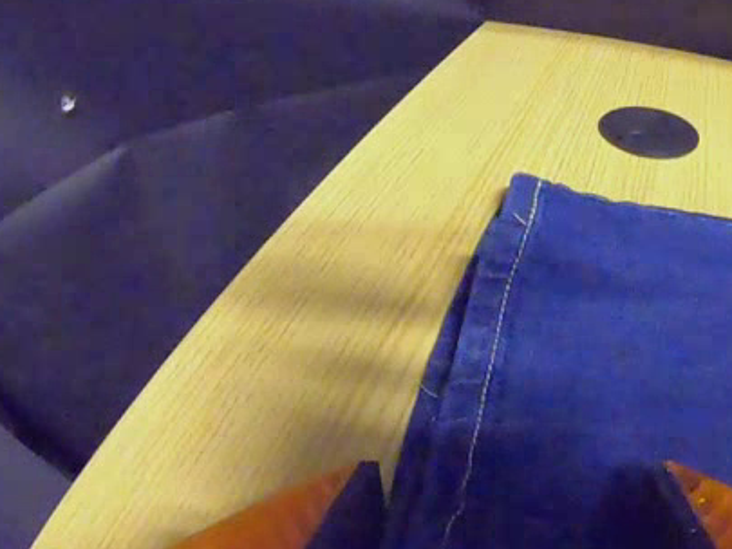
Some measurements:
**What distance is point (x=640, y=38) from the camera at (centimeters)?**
34.4

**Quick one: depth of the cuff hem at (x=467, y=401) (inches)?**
7.1

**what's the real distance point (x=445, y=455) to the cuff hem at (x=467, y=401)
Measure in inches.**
0.9

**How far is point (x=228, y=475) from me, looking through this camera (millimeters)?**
179

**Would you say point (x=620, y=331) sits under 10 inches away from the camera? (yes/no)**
yes

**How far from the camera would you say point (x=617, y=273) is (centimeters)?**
20.6

